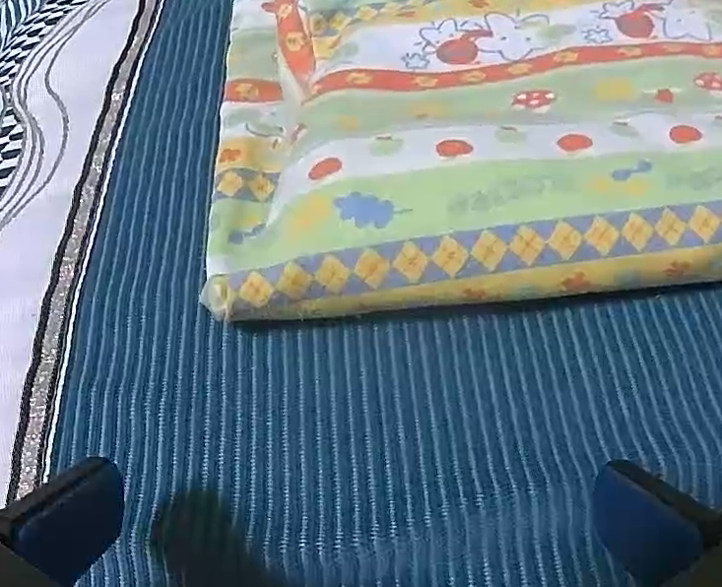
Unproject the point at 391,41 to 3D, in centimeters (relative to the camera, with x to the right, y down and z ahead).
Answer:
(1.0, -8.6, 24.1)

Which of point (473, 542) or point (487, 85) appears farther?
point (487, 85)

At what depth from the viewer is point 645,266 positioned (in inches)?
7.18

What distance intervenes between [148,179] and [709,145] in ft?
0.583

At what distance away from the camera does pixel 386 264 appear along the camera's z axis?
185mm

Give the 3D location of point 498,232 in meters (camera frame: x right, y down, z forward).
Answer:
(0.035, -0.015, 0.185)

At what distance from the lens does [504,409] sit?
174mm

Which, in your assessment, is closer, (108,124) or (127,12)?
(108,124)

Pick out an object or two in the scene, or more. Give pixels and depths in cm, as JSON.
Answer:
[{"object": "ribbed blue bedspread", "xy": [454, 402], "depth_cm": 17.7}, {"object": "green-and-yellow striped cartoon-print cotton garment", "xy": [611, 127], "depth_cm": 20.3}]

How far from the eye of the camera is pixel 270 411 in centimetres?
18.0

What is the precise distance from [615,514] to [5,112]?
268 mm

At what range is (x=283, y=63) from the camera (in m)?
0.252

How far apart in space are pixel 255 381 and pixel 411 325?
0.140ft

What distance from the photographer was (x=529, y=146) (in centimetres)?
19.9

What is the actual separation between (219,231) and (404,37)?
9.6 cm

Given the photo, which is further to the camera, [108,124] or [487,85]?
[108,124]

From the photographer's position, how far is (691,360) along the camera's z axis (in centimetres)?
17.6

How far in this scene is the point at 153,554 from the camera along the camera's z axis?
0.160m
